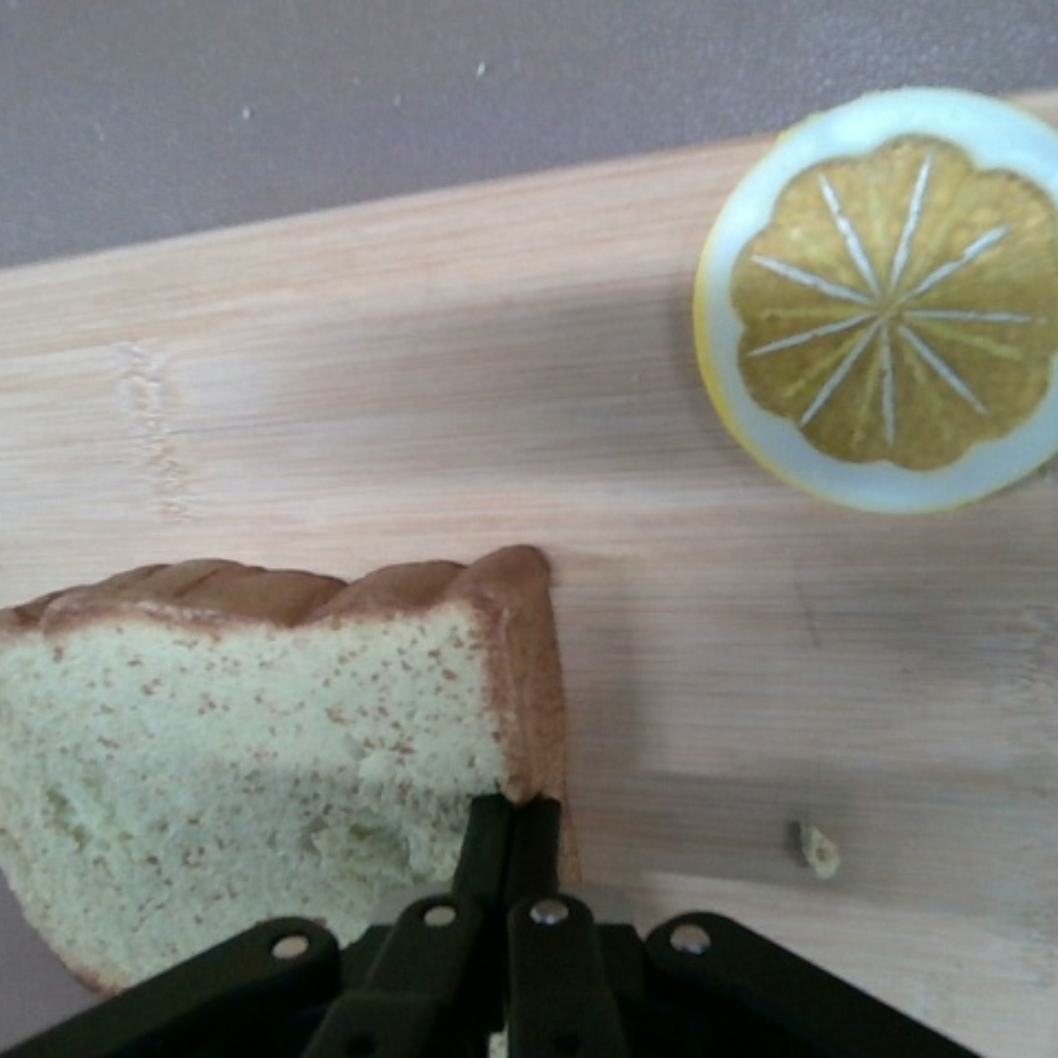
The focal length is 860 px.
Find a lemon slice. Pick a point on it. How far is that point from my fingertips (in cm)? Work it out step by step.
Where the fingertips would meet: at (517, 843), depth ≈ 16.4 cm
Lemon slice: at (913, 276), depth ≈ 11.9 cm
Ahead = object depth - fingertip depth = 11.9 - 16.4 = -4.5 cm
Right of the fingertips ≈ 5.8 cm
Down from the fingertips ≈ -9.6 cm
Distance = √(ahead² + right² + down²) = √((-4.5)² + 5.8² + (-9.6)²) = 12.1 cm
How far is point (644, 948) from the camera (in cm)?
11.3
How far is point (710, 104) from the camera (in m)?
0.13
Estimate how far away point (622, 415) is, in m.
0.14
